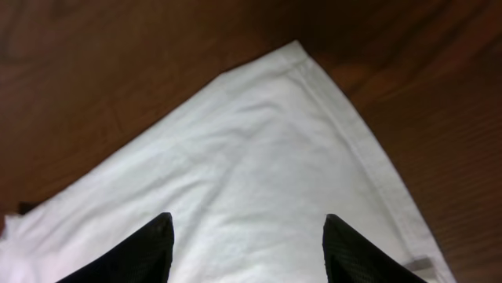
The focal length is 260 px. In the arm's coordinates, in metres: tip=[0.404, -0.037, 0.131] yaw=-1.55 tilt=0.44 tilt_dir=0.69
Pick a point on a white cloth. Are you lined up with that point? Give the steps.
White cloth: pixel (262, 158)
Going straight down, the gripper lands at: (293, 166)
Offset right in the image ≈ -0.028 m
Offset up in the image ≈ 0.006 m
Image right, in the arm's axes = (cos(yaw), sin(yaw)) = (cos(-1.55), sin(-1.55)) = (0.021, -1.000)
Image up, in the arm's axes = (-sin(yaw), cos(yaw)) = (1.000, 0.021)
Move = offset right × image right + offset up × image up = -0.028 × (0.021, -1.000) + 0.006 × (1.000, 0.021) = (0.005, 0.028) m
Target = tip + move = (0.404, -0.037) + (0.005, 0.028) = (0.409, -0.009) m
Length of the move = √(0.005² + 0.028²) = 0.028 m
Lined up (within 0.02 m)? 0.028 ≥ 0.02, so no
